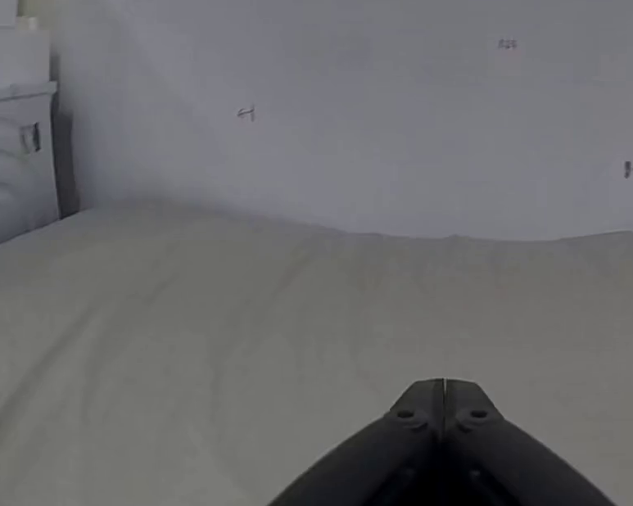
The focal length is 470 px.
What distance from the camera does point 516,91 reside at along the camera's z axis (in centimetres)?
95.6

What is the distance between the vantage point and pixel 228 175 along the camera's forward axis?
123.2cm

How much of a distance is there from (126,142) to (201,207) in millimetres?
313

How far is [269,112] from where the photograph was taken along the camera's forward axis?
3.742 feet

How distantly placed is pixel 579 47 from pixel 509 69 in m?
0.181

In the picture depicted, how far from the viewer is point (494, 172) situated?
103.5 centimetres

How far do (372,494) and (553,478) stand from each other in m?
0.031

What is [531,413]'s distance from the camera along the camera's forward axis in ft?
1.519

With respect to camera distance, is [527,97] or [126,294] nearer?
[126,294]

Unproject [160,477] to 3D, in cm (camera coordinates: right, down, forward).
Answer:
(-16.1, 21.7, 41.5)

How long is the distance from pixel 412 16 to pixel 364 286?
0.637 m

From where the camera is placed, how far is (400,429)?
91 millimetres

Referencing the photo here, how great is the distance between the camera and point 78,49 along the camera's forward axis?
4.100ft

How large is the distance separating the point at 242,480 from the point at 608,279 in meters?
0.719

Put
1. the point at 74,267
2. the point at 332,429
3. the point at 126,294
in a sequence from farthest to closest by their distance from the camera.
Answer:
the point at 74,267, the point at 126,294, the point at 332,429

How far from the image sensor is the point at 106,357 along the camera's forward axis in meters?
0.588

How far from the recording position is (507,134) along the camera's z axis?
997mm

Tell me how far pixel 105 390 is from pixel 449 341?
452mm

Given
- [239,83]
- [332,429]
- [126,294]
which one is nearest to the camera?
[332,429]

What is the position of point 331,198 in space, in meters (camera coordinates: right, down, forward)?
(0.036, -0.136, 1.171)

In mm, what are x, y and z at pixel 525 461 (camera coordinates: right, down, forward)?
(35, 39, 73)

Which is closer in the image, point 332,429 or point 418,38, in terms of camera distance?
point 332,429

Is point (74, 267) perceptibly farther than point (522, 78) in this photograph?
No
